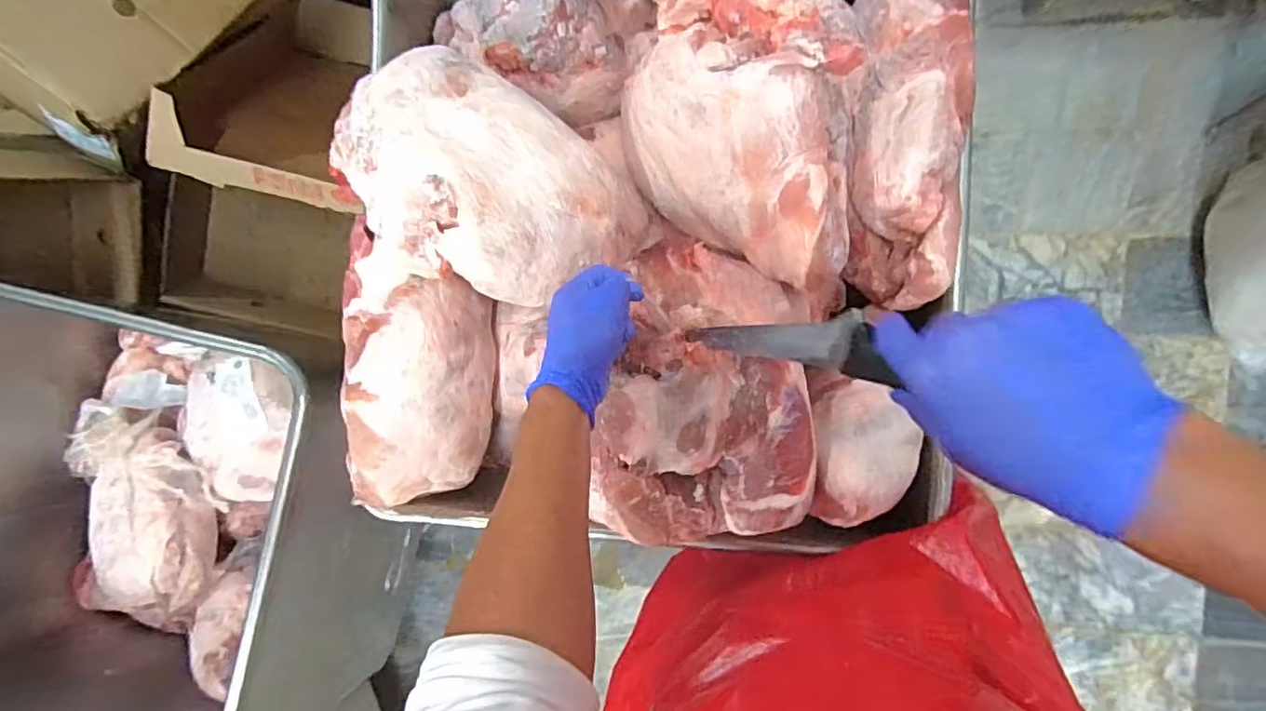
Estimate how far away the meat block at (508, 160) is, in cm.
60.7
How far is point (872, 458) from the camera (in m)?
0.56
